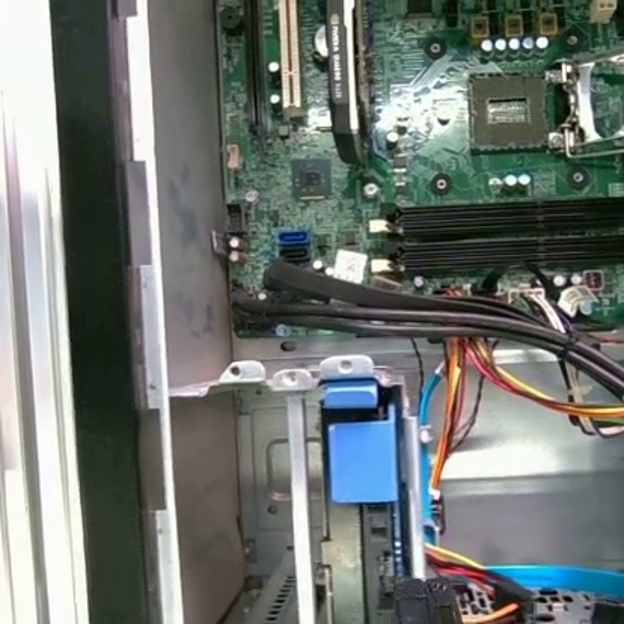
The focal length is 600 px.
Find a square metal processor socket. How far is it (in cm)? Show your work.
Pixel: (507, 104)
Opposite edges: (469, 113), (546, 113)
Span in pixels = 546 - 469 = 77 px
Physical span: about 4.2 cm
Distance = focal length * physical span / span in pixels = 600 * 4.2 / 77 = 32.7 cm
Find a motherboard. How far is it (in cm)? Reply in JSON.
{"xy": [424, 146], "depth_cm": 32.8}
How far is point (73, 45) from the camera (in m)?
0.17
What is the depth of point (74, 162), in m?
0.18
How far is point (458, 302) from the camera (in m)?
0.27
